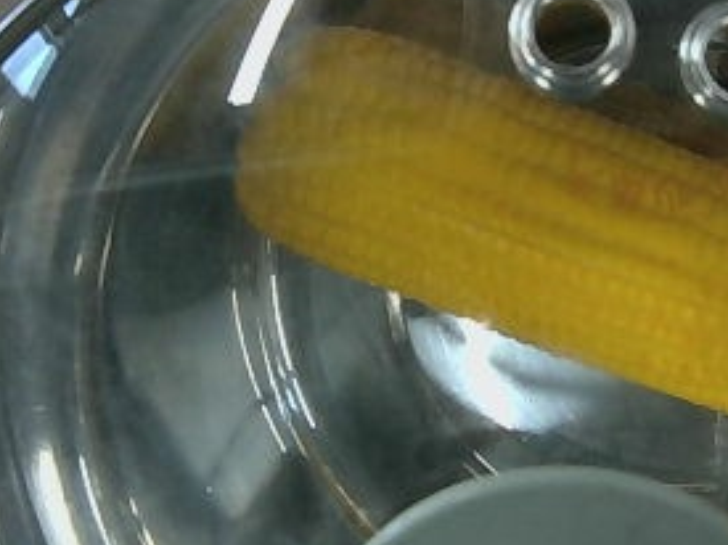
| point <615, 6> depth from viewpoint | 23.3 cm |
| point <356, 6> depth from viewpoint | 23.0 cm |
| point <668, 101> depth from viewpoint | 23.7 cm |
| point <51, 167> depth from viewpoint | 22.0 cm |
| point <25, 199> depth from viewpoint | 22.1 cm |
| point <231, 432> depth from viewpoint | 27.1 cm |
